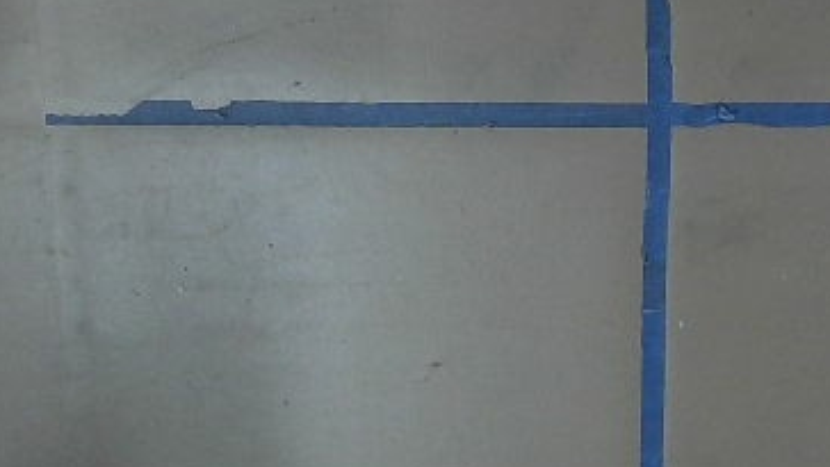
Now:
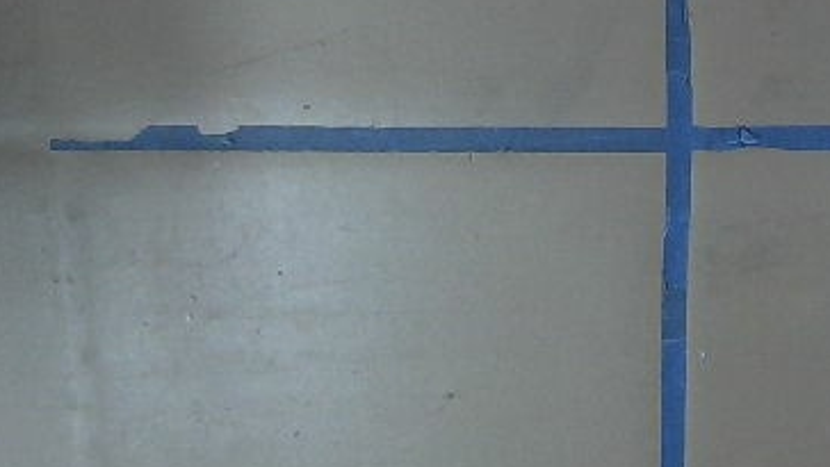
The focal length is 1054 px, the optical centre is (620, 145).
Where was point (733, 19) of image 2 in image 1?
out of view
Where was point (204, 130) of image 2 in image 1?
[197, 106]
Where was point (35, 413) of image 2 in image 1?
[29, 383]
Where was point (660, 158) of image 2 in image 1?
[641, 133]
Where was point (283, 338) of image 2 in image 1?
[274, 308]
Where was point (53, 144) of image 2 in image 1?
[49, 119]
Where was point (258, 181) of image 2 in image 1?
[250, 155]
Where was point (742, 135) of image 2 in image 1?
[720, 111]
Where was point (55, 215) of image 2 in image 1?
[50, 188]
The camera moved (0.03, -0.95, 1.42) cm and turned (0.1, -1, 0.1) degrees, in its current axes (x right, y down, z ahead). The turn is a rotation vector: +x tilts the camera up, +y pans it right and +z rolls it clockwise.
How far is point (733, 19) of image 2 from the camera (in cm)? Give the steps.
In image 1: out of view, so can't triangulate
Estimated depth ≈ 40.8 cm
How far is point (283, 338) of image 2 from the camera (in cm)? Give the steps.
In image 1: (274, 308)
Lens distortion: small
With the camera's turn undone = (274, 308) rotated by (-0.1, 1, -0.1) degrees = (294, 310)
Disparity in y = 310 − 338 = -28 px
Pixels from centre = 310 − 145 = 165 px
Depth = (focal length × move down − pixels from centre × move ahead) ÷ disparity = (1054 × (-0.95) − 165 × 1.42) ÷ (-28) = (-1001.3 − 234.3) ÷ (-28) = -1235.6 ÷ (-28) = 44.1 cm
